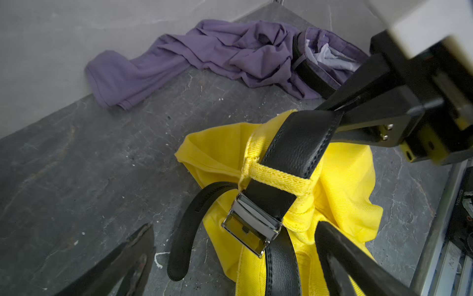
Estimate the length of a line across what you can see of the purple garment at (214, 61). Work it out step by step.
True size ≈ 47.5 cm
Edges: (85, 69), (291, 57)
Size in the image = √((291 - 85)² + (69 - 57)²) = 206 px
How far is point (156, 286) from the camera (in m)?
0.253
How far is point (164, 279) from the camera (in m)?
0.258
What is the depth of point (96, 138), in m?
0.348
